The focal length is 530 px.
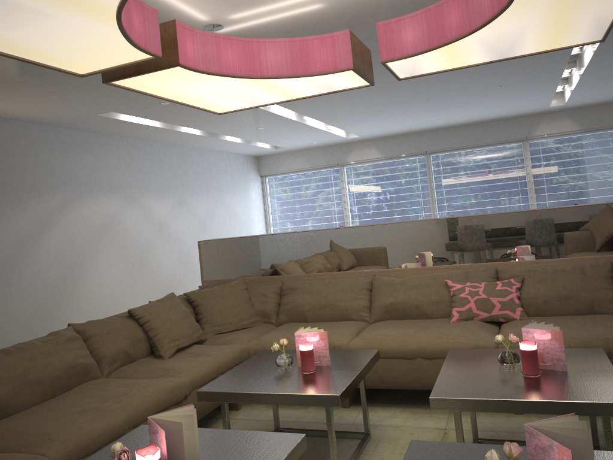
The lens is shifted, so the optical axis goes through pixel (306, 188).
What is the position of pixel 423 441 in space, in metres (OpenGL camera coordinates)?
(0.35, -0.76, -1.58)

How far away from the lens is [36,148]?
19.9ft

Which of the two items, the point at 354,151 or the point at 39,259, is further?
the point at 354,151

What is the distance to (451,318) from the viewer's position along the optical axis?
3.15 meters

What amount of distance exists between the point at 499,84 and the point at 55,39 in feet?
18.5

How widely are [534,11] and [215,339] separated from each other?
259cm

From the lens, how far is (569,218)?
3.35m

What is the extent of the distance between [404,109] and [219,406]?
17.8ft

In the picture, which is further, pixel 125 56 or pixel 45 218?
pixel 45 218

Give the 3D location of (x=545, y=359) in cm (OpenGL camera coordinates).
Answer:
(96, -68, -211)

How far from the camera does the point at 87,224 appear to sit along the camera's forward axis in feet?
21.8

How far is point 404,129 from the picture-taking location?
952 centimetres

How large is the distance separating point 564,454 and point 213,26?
3294 millimetres

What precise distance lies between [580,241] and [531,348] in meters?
1.57

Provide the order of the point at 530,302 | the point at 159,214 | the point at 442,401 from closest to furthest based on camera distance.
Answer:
the point at 442,401 < the point at 530,302 < the point at 159,214

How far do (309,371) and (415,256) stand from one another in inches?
61.2

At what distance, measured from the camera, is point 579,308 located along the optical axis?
9.82ft

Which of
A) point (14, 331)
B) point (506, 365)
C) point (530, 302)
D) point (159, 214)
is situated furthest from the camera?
point (159, 214)

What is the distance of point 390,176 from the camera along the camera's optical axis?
10477 mm

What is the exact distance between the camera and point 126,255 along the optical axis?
285 inches

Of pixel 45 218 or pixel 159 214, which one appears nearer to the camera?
pixel 45 218

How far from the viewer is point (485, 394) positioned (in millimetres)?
1909

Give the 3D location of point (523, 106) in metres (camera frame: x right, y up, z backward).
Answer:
(3.44, 1.30, -8.39)
